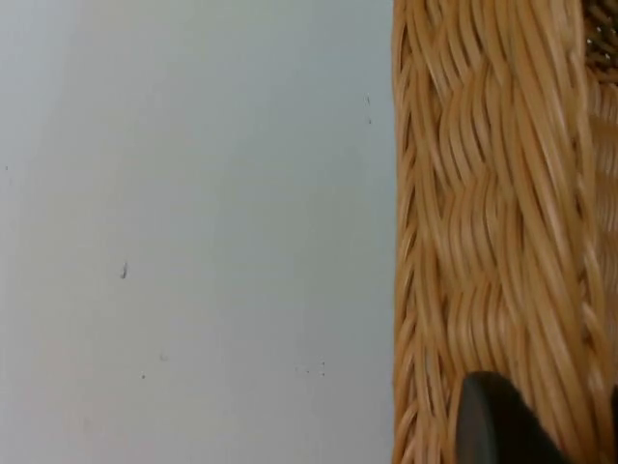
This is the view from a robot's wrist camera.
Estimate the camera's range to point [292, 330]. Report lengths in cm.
28 cm.
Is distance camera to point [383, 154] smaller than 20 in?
Yes.
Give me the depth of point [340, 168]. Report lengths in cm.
30 cm.
